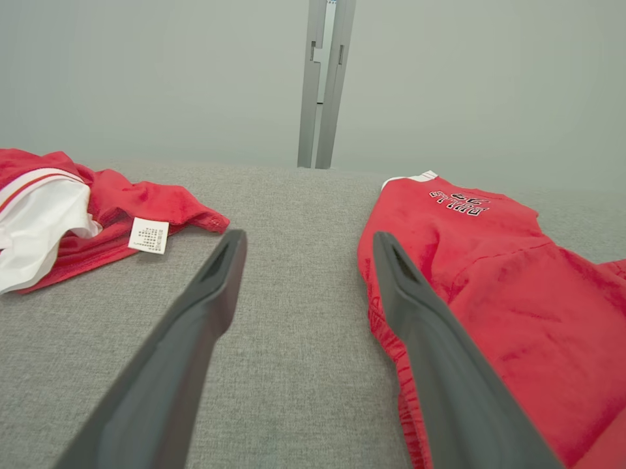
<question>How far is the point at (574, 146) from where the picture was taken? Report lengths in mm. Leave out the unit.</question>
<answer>775</answer>
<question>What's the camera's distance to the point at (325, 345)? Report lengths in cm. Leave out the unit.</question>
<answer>20.6</answer>
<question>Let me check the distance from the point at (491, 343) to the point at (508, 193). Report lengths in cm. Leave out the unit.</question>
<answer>30.6</answer>
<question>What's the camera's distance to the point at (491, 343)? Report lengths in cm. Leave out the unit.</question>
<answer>20.0</answer>
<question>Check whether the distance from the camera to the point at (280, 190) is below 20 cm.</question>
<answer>nope</answer>
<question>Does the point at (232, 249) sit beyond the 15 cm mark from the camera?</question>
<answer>nope</answer>
